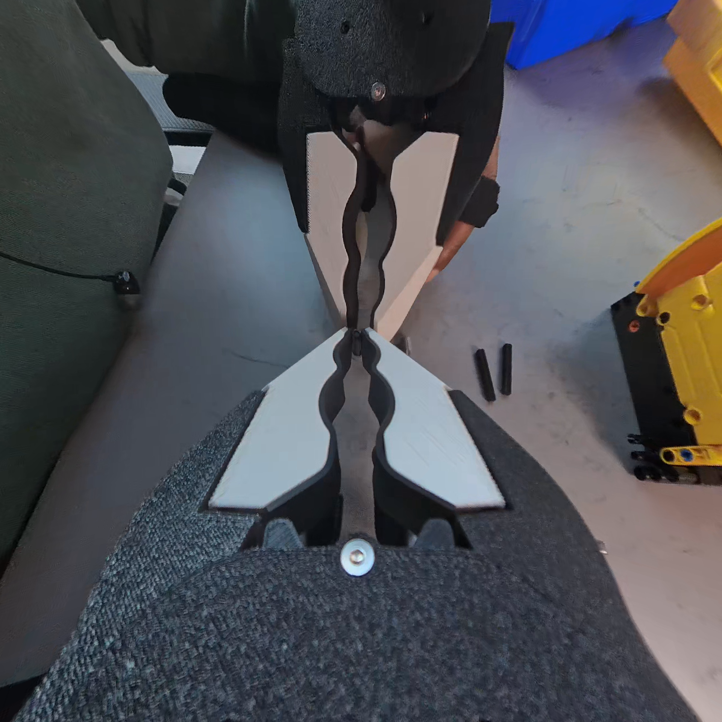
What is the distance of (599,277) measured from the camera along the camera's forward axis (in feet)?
0.660

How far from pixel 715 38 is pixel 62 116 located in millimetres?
424

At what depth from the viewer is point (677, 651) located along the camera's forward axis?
0.444ft

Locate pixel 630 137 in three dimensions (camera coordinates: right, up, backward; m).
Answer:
(0.218, 0.181, -0.246)

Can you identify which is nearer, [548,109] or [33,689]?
[33,689]

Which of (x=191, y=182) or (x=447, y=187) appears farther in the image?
(x=191, y=182)

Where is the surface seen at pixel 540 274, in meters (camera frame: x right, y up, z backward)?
(0.120, 0.057, -0.201)

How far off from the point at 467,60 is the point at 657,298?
144 millimetres

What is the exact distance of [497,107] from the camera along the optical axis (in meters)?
0.111

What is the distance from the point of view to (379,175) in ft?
0.558

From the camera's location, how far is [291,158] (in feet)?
0.452

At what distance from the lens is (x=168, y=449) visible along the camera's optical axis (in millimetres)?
161

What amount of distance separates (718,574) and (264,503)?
0.724ft

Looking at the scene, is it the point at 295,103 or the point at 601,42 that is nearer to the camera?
the point at 295,103

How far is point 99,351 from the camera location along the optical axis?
170 mm

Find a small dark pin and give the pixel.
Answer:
[356,346]

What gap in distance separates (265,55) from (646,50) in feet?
1.152

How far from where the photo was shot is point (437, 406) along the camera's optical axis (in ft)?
0.293
